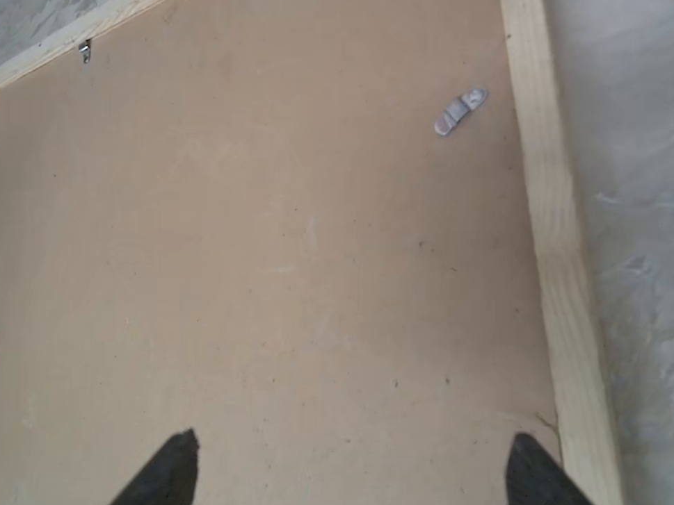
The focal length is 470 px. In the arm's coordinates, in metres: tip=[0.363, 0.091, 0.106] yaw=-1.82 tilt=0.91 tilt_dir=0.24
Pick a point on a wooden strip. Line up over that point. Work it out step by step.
Wooden strip: pixel (559, 242)
Where the gripper would land: (473, 420)
Gap right in the image ~ 0.036 m
Gap up in the image ~ 0.056 m
Image right, in the arm's axes = (cos(yaw), sin(yaw)) = (cos(-1.82), sin(-1.82)) = (-0.247, -0.969)
Image up, in the arm's axes = (-sin(yaw), cos(yaw)) = (0.969, -0.247)
Move = gap right * image right + gap up * image up = 0.036 * (-0.247, -0.969) + 0.056 * (0.969, -0.247) = (0.045, -0.049) m
Goal = tip + move = (0.363, 0.091) + (0.045, -0.049) = (0.408, 0.042) m
Distance to move = sqrt(0.045**2 + (-0.049)**2) = 0.067 m
Lined up before the move (within 0.02 m)? 0.067 >= 0.02, so no
